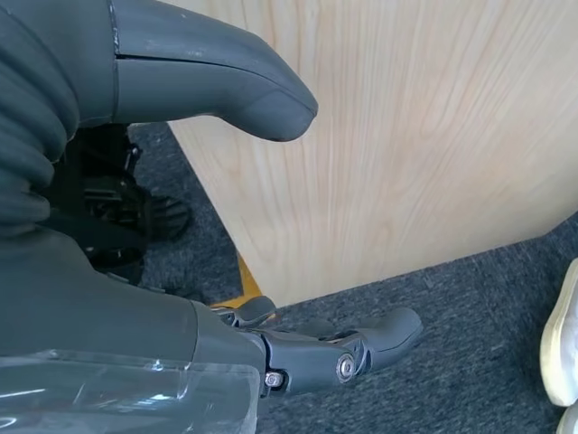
Tell me how far into the scene the spot at pixel [424, 213] sits, measured from the camera.
(1) 45.9 cm
(2) 127.1 cm
(3) 211.3 cm
(4) 76.4 cm
1
How far off is the spot at pixel [452, 21] from whoever took this picture?
(1) 46.2 cm
(2) 21.3 cm
2
distance camera the spot at pixel [386, 137]
(1) 14.5 cm
(2) 30.1 cm
(3) 20.9 cm
2
Camera distance of the spot at pixel [452, 311]?
(1) 30.9 cm
(2) 67.2 cm
(3) 6.5 cm
(4) 14.2 cm
2
Say the depth of the spot at pixel [517, 191].
(1) 91.3 cm
(2) 46.8 cm
(3) 178.3 cm
2
